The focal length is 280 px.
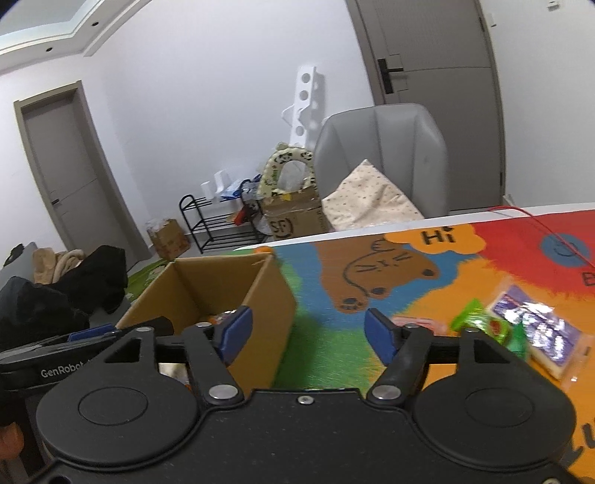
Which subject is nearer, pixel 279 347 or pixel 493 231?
pixel 279 347

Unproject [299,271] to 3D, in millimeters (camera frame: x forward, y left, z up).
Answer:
(440, 10, -39)

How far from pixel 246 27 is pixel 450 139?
158.2 centimetres

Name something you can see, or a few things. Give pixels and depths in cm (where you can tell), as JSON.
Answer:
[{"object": "green packet", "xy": [479, 322]}, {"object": "pink packet", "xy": [409, 321]}, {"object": "cartoon mat", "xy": [391, 268], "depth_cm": 38.3}, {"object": "purple packet", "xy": [536, 328], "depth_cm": 18.6}]

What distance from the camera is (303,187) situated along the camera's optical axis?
167.8 cm

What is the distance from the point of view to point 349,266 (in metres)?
0.416

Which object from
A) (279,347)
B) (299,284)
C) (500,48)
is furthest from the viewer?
(500,48)

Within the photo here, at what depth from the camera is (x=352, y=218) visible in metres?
0.923

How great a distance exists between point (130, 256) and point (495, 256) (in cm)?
302.1

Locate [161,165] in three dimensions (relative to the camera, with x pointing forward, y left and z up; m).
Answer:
(2.188, 1.286, 0.718)

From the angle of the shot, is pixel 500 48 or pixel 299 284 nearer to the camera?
pixel 299 284

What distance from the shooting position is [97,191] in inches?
83.42

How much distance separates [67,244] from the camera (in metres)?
1.731

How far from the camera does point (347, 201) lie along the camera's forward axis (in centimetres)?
93.4

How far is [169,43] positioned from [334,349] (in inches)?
94.22

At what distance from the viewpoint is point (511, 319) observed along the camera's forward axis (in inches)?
8.41

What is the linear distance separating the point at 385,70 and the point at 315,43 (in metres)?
0.478

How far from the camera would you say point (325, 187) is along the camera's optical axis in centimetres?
97.0
